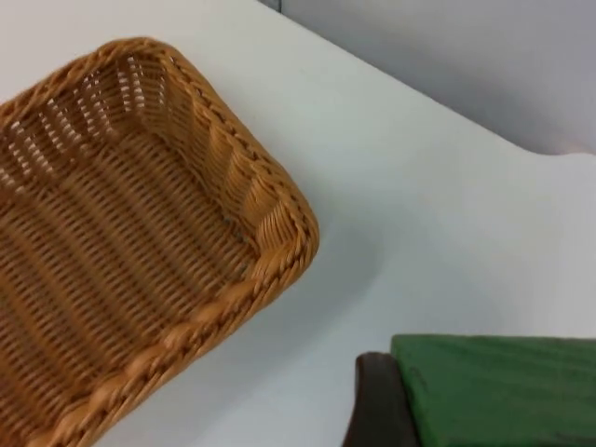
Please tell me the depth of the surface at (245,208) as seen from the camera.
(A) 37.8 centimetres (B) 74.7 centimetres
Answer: A
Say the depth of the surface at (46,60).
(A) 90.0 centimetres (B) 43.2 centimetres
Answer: B
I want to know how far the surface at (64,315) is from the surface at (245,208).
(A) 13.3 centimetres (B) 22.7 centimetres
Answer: A
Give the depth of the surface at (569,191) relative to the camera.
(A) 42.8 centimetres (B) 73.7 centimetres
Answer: A
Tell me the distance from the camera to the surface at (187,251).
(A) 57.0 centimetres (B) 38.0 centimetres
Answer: B
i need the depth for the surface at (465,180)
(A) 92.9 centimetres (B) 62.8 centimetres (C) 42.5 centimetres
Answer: C
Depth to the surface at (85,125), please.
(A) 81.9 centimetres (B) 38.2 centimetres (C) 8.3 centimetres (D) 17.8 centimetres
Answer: B
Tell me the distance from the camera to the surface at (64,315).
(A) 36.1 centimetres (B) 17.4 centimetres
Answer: A
